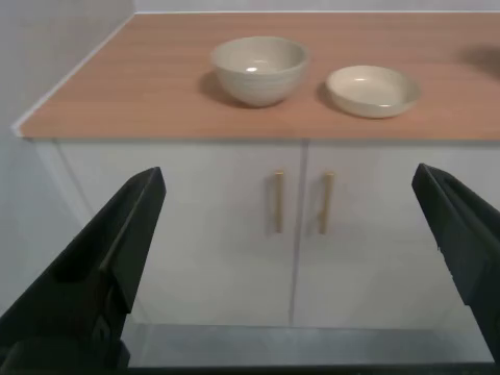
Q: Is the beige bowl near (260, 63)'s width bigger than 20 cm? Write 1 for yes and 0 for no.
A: 0
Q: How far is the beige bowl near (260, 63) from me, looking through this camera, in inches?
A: That's 22 in.
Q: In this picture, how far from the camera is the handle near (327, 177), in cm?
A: I'd say 55 cm.
